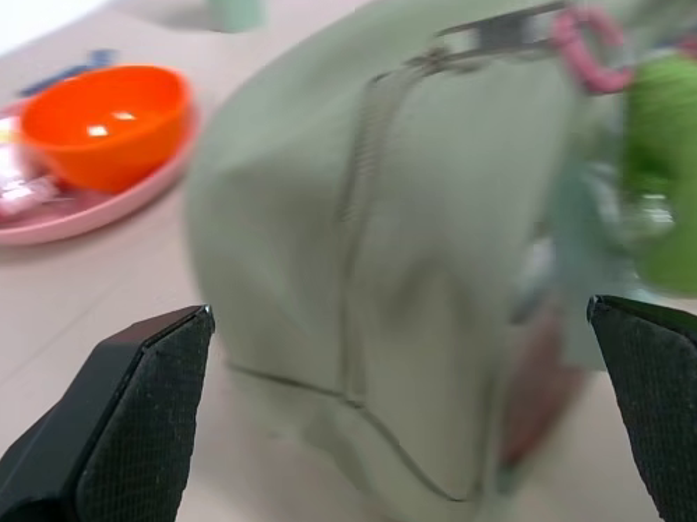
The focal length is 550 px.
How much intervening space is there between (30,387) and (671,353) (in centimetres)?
28.9

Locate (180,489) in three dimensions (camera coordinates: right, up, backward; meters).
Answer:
(-0.025, -0.035, -0.082)

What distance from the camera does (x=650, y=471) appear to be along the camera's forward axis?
0.268 feet

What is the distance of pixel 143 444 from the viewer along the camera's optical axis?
2.78 inches

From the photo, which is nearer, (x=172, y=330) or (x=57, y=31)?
(x=172, y=330)

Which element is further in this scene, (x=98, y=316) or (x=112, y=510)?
(x=98, y=316)

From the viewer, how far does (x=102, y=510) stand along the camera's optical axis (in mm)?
61

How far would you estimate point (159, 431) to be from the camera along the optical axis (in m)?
0.076

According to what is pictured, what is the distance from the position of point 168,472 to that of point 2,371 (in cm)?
25.8

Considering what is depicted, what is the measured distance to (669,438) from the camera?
76 mm

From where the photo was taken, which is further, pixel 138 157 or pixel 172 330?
pixel 138 157

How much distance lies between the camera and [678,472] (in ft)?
0.242

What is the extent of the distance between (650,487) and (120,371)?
79 millimetres

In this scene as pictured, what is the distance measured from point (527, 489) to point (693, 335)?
149mm

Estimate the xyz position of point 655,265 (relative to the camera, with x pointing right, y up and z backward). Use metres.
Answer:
(0.058, -0.001, -0.102)

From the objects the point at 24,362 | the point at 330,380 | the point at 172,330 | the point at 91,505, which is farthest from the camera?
the point at 24,362

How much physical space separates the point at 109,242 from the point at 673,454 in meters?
0.340

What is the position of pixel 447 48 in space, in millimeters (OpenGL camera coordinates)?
(22, 47, -123)

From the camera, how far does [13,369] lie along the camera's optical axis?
0.928ft

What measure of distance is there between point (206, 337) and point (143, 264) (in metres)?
0.247

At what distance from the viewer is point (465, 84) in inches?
4.63

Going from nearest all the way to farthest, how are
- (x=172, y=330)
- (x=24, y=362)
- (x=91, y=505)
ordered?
(x=91, y=505)
(x=172, y=330)
(x=24, y=362)

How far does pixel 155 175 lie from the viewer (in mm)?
354
